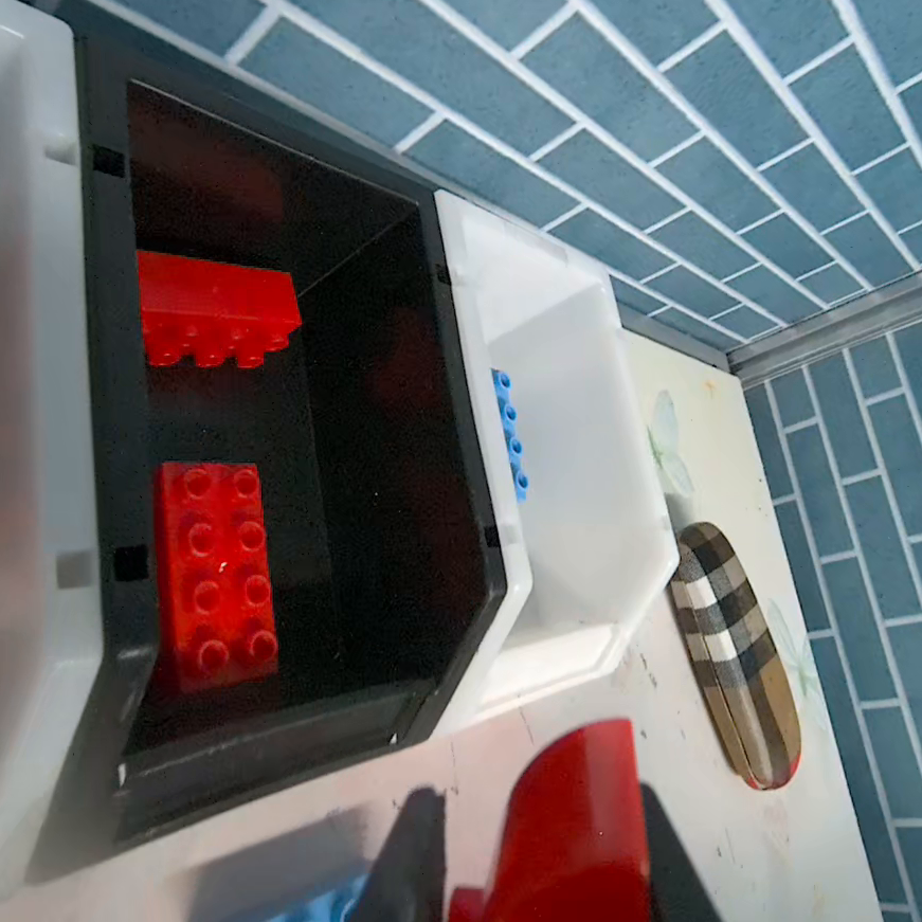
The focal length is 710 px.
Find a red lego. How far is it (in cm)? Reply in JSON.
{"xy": [216, 310], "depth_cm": 23.0}
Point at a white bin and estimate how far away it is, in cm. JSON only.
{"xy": [590, 553], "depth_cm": 33.9}
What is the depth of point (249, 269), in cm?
24.5
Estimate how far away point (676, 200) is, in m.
0.459
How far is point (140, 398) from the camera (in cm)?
15.6
